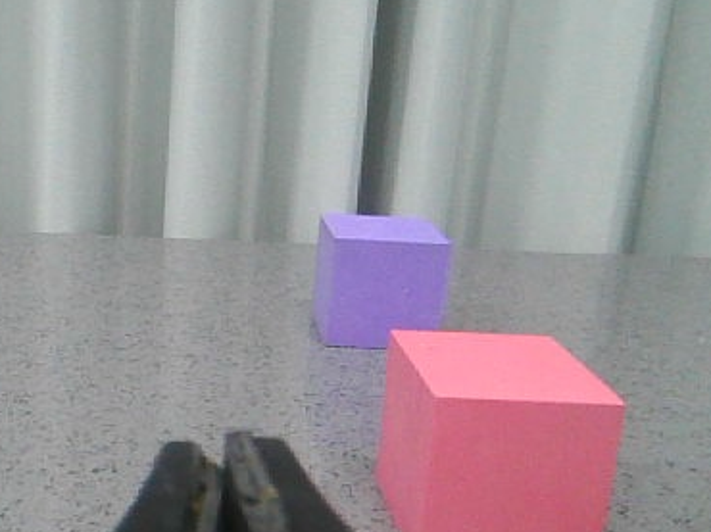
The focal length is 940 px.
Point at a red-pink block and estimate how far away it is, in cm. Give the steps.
Pixel: (500, 435)
Opposite edges: (382, 447), (616, 457)
Apparent size = sqrt((616 - 382)^2 + (457 - 447)^2) = 234 px
Physical size: about 8.0 cm
Depth = focal length * physical size / apparent size = 940 * 8.0 / 234 = 32.1 cm
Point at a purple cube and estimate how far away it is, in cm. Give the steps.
Pixel: (381, 264)
Opposite edges: (378, 346), (385, 217)
Apparent size = sqrt((385 - 378)^2 + (346 - 217)^2) = 129 px
Physical size: about 7.2 cm
Depth = focal length * physical size / apparent size = 940 * 7.2 / 129 = 52.5 cm
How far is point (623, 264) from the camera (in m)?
0.709
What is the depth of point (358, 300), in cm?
49.7
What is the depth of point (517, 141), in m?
0.747
